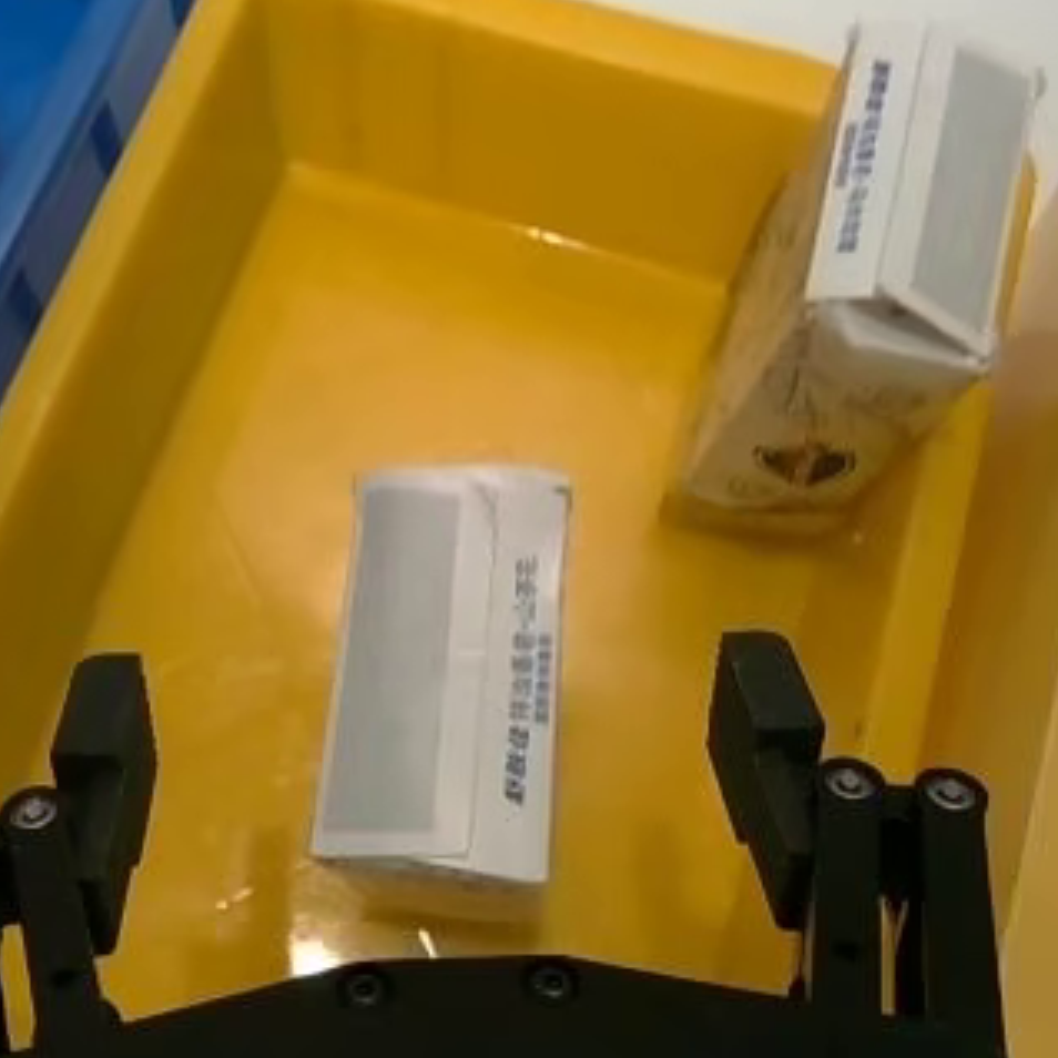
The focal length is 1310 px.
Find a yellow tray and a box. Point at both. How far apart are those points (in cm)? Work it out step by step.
Yellow tray: pixel (430, 214), depth ≈ 33.1 cm
Box: pixel (860, 331), depth ≈ 21.3 cm
Gap in the image plane ≈ 8.2 cm
Depth gap = 33.1 − 21.3 = 11.8 cm
Distance = √(gap in the image plane² + depth gap²) = √(8.2² + 11.8²) = 14.4 cm
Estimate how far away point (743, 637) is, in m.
0.18
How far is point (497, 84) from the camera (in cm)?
28.4
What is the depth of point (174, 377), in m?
0.31
